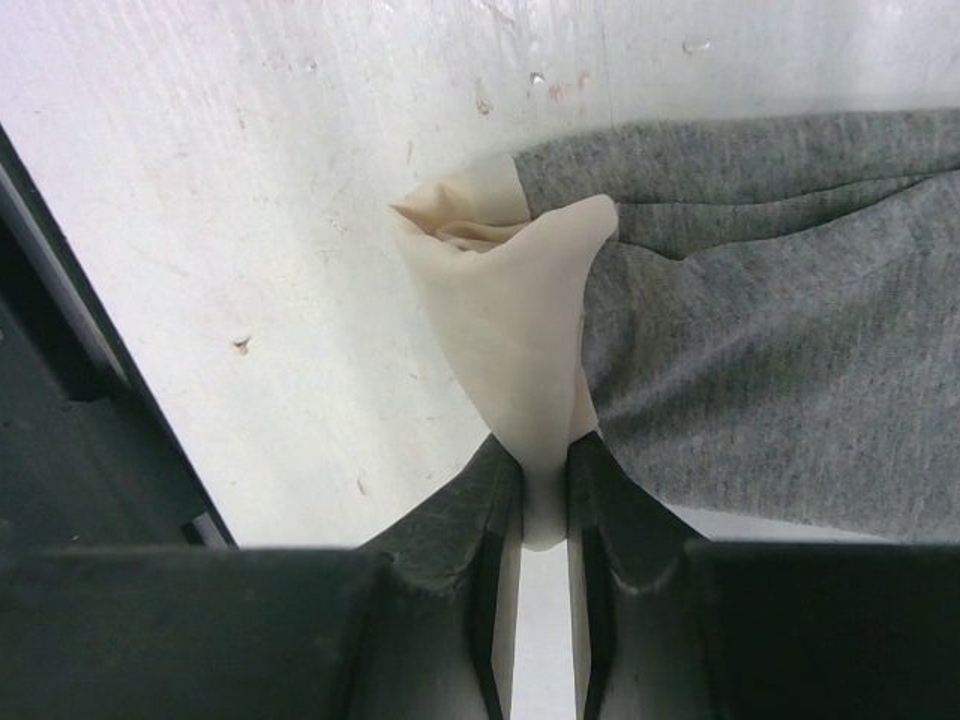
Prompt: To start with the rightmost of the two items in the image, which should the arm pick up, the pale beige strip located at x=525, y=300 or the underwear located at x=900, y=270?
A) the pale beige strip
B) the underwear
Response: B

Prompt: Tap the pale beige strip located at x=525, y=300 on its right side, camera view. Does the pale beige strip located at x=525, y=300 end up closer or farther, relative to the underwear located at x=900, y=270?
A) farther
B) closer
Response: A

